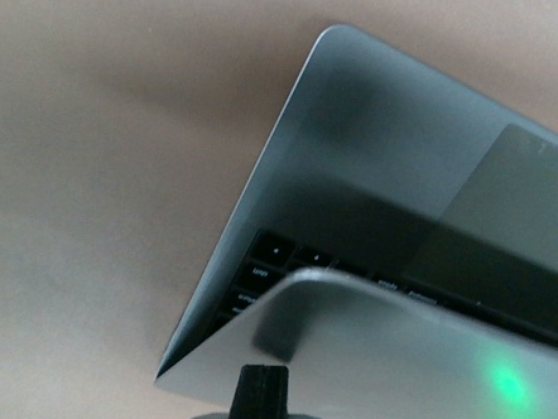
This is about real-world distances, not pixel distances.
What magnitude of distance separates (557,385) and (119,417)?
236 mm

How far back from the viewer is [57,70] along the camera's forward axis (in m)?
0.186

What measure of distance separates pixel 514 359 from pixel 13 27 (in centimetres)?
23.4

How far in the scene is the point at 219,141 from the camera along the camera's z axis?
0.202 meters

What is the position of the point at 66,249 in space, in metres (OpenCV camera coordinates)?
(-0.098, 0.018, 0.228)

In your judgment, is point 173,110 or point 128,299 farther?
point 128,299

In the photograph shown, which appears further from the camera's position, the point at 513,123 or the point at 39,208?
the point at 39,208

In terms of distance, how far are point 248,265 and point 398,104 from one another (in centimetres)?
9.9

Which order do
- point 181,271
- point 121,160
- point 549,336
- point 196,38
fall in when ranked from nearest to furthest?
point 196,38 → point 121,160 → point 181,271 → point 549,336

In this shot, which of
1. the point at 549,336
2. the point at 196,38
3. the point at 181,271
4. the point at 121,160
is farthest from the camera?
the point at 549,336

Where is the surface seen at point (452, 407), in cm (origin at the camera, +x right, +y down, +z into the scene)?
(8.6, 9.7, 23.7)

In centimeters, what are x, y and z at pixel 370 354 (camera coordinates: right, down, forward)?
(3.9, 6.1, 20.5)

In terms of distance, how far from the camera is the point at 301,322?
7.67 inches

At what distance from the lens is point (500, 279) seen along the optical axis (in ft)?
0.772

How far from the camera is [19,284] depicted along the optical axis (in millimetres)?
239

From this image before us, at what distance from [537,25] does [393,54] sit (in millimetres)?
55

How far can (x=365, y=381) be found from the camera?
0.224m

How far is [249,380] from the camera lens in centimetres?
14.9

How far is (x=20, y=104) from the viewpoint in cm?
19.3

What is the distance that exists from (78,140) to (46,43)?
0.039 metres

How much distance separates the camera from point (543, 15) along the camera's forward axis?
0.582 feet

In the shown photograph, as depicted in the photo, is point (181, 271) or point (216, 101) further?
point (181, 271)

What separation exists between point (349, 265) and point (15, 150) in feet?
0.499
